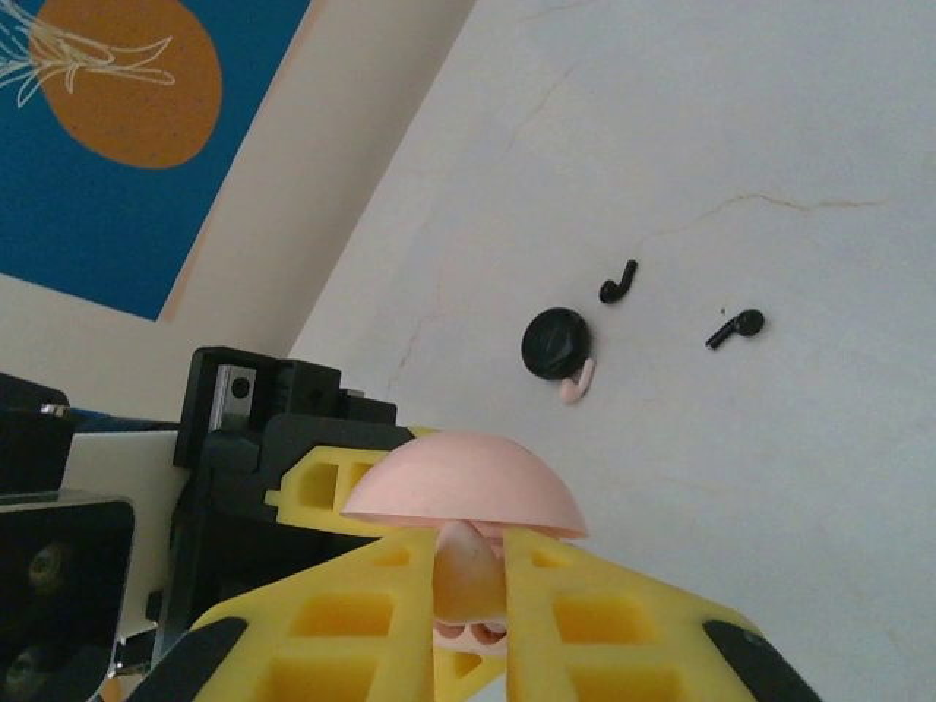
Suppose the wrist-camera picture is spun 180 degrees. Of the pink earbud at (470, 565) or the round black disc, which ends up closer to the image's bottom? Answer: the round black disc
For the round black disc to switch to the other side of the gripper, must it move right or left in the camera's view? Answer: left
With +z pointing forward from the camera, does the round black disc have the lesser z coordinate compared with the pink earbud at (470, 565)? Answer: no
